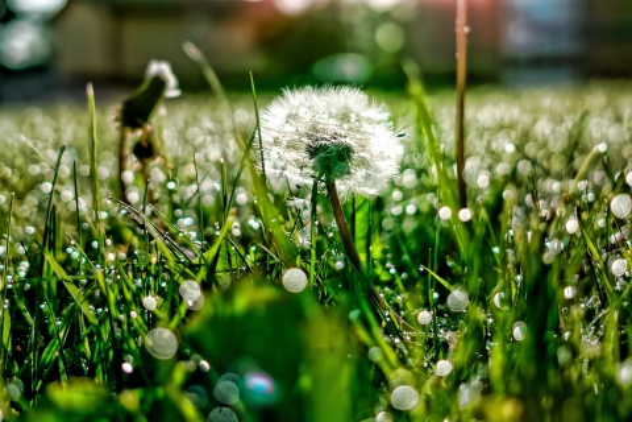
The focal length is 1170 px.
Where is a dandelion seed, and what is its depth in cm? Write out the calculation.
Pixel: (329, 141)
Edge pixels: (261, 131), (403, 152)
Size in pixels = sqrt((403 - 261)^2 + (152 - 131)^2) = 144 px
Physical size: about 4.4 cm
Depth = focal length * physical size / size in pixels = 1170 * 4.4 / 144 = 35.8 cm
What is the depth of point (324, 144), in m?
0.349
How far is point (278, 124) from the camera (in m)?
0.359
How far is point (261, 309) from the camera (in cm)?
27.0
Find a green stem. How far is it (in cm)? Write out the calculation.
Pixel: (314, 232)
Edge pixels: (311, 285), (316, 178)
Size in pixels = sqrt((316 - 311)^2 + (285 - 178)^2) = 107 px
Physical size: about 3.1 cm
Depth = focal length * physical size / size in pixels = 1170 * 3.1 / 107 = 33.9 cm
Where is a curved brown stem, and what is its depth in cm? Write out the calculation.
Pixel: (354, 251)
Edge pixels: (327, 182), (410, 327)
Size in pixels = sqrt((410 - 327)^2 + (327 - 182)^2) = 167 px
Physical size: about 5.0 cm
Depth = focal length * physical size / size in pixels = 1170 * 5.0 / 167 = 35.0 cm
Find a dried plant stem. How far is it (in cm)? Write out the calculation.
Pixel: (123, 162)
Edge pixels: (123, 125), (123, 201)
Size in pixels = 201 - 125 = 76 px
Physical size: about 3.2 cm
Depth = focal length * physical size / size in pixels = 1170 * 3.2 / 76 = 49.3 cm
